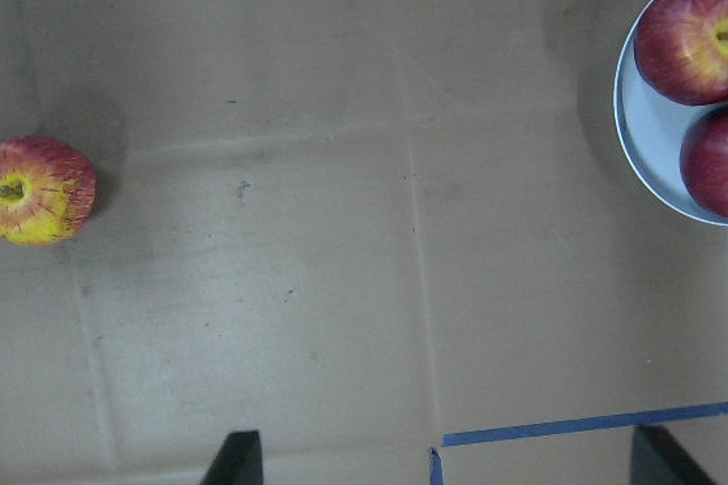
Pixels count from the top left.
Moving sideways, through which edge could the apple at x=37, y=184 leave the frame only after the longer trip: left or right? Right.
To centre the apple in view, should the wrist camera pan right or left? Left.
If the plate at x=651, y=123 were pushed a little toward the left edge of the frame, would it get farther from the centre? No.
